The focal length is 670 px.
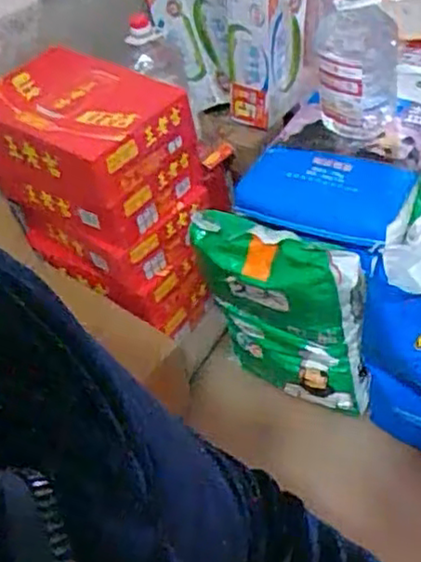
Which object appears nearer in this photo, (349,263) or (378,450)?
(349,263)

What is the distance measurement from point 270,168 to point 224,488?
1198 mm

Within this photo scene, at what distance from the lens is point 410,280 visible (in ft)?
3.977

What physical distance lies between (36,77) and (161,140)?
1.202ft

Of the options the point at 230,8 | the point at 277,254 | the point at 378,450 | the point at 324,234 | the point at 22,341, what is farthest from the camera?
the point at 230,8

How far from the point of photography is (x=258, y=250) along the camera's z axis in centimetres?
125.8

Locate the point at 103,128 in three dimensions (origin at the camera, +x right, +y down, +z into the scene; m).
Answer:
(-0.211, -0.304, 1.361)

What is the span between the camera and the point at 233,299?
4.608 ft

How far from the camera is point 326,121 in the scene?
1524 millimetres

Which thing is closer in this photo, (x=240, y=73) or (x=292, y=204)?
(x=292, y=204)

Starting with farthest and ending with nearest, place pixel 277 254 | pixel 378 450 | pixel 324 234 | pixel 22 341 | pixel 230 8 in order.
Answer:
pixel 230 8, pixel 378 450, pixel 324 234, pixel 277 254, pixel 22 341

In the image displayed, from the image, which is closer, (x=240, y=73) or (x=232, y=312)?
(x=232, y=312)

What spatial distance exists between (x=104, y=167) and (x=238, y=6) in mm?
696

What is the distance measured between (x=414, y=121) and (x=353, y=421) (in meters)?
0.687

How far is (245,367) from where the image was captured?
160.1 cm

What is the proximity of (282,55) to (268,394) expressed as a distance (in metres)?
0.855

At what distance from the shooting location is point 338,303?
1.262 meters

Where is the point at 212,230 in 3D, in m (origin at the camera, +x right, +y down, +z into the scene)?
(0.005, -0.100, 1.318)

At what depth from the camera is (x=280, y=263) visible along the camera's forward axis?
1255mm

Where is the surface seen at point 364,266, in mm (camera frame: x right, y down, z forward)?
(313, -29, 1337)

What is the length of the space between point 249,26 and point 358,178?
0.587m

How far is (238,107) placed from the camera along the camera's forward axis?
1775 millimetres

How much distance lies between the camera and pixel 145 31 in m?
1.618
